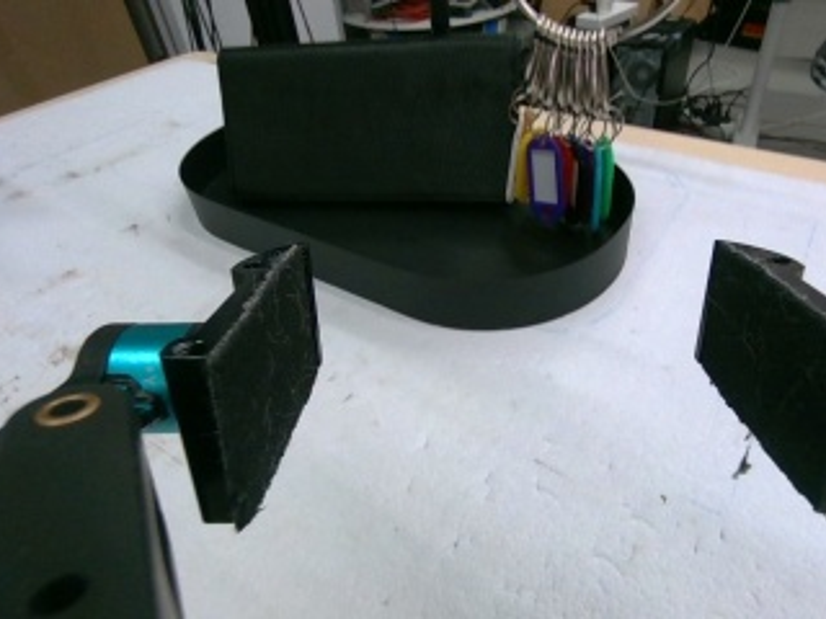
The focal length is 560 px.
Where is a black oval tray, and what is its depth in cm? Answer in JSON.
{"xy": [463, 264], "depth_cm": 30.1}
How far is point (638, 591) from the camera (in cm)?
17.0
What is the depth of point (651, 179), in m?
0.359
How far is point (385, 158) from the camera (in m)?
0.337
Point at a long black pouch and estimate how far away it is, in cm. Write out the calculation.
Pixel: (367, 122)
Edge pixels: (225, 119), (509, 119)
Apparent size = 509 − 225 = 284 px
Physical size ≈ 17.8 cm
Depth = focal length × physical size / apparent size = 560 × 17.8 / 284 = 35.1 cm
